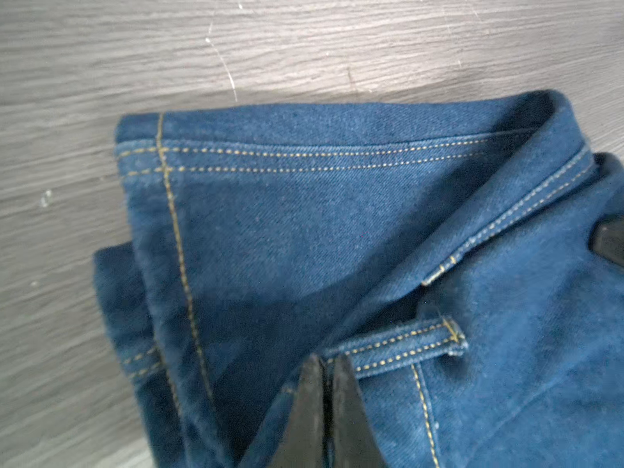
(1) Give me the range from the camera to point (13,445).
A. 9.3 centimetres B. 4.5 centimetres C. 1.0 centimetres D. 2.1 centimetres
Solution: A. 9.3 centimetres
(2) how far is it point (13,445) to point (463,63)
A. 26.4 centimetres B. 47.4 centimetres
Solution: A. 26.4 centimetres
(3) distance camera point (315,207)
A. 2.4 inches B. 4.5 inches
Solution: B. 4.5 inches
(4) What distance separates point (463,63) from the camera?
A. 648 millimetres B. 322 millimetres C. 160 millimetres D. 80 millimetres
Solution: C. 160 millimetres
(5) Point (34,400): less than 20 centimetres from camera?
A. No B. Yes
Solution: B. Yes
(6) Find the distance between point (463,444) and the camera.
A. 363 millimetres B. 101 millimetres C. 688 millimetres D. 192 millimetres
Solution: B. 101 millimetres
